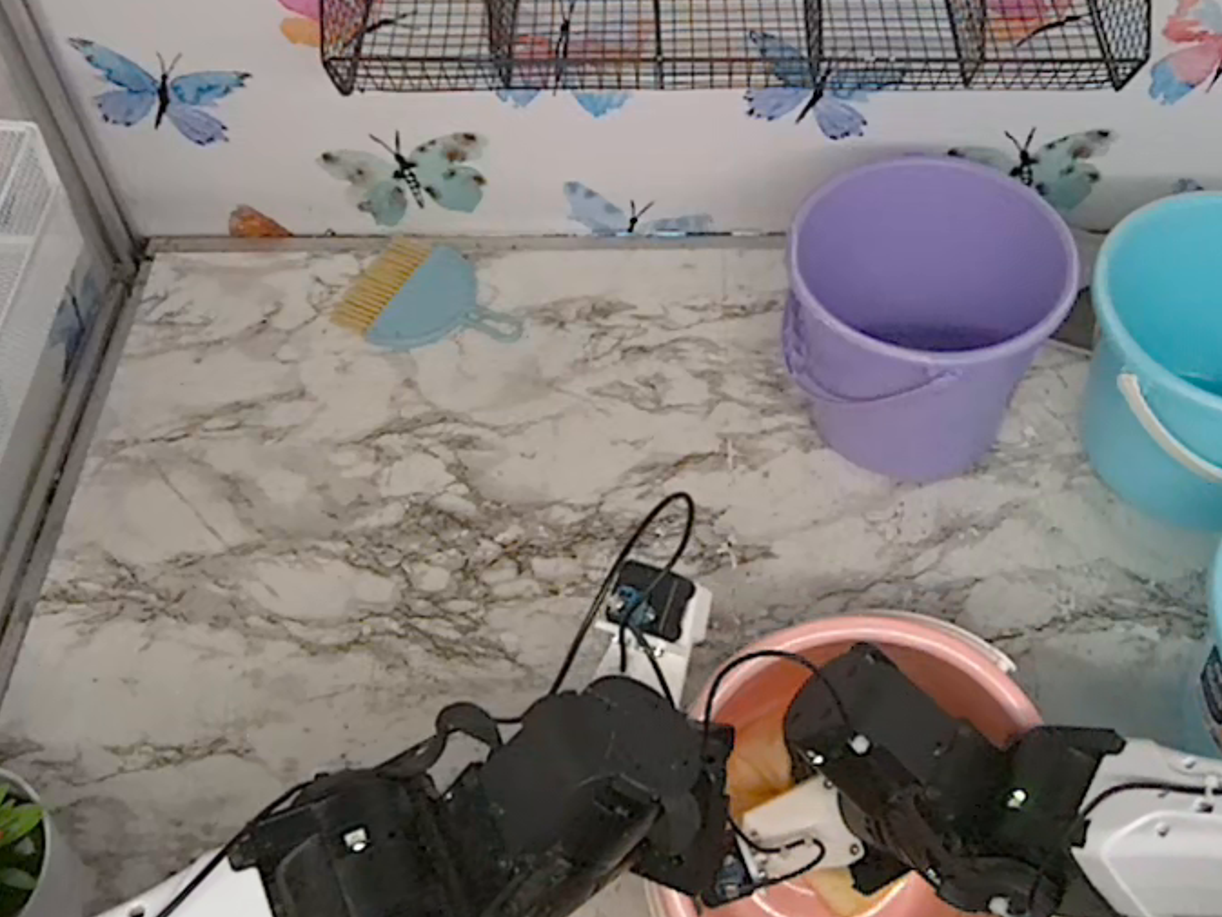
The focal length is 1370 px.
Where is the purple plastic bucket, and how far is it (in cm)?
(923, 305), 96.4 cm
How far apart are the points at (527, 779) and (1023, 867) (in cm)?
23.6
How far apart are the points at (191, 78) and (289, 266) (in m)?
0.18
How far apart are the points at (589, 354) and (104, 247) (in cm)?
46.0
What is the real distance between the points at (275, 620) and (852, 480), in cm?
44.6
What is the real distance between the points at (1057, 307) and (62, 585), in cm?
75.1
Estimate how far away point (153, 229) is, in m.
1.26
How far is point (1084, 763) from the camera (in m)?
0.62
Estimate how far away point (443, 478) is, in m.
1.07
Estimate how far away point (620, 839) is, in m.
0.54
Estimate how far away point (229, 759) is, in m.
0.93
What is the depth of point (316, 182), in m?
1.22
